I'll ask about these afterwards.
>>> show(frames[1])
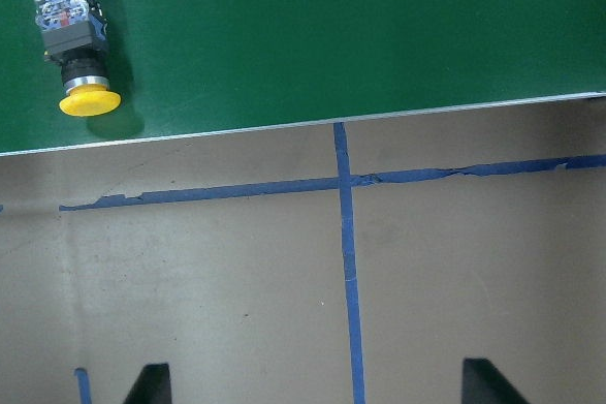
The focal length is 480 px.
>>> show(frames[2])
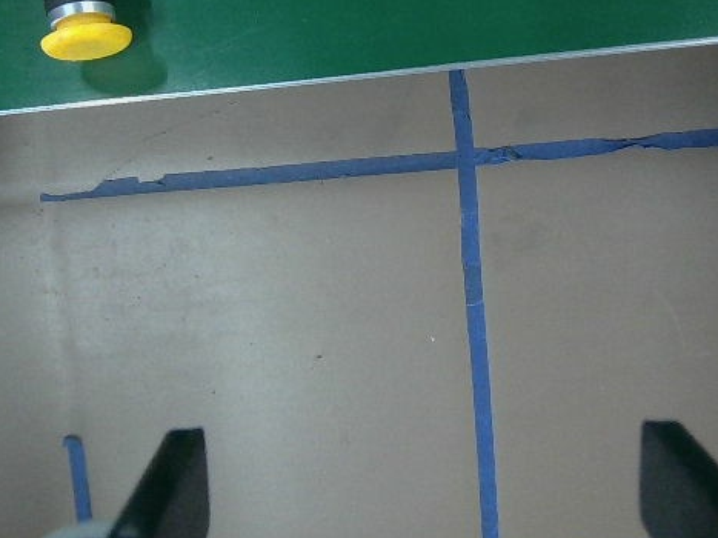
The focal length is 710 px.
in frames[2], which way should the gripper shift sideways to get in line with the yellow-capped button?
Left.
